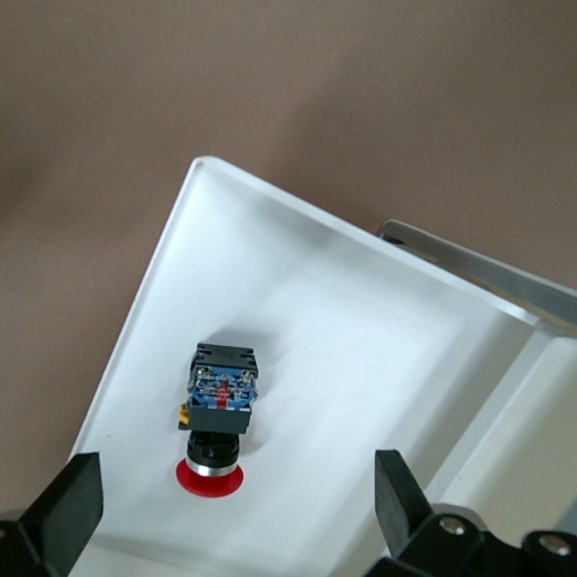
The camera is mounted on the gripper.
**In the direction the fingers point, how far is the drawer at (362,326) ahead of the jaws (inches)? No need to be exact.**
4 in.

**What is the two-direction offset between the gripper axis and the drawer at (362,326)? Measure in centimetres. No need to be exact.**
Right: 7 cm / up: 3 cm.

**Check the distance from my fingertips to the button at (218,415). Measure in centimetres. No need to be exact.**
8 cm.

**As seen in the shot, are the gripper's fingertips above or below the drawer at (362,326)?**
Below.

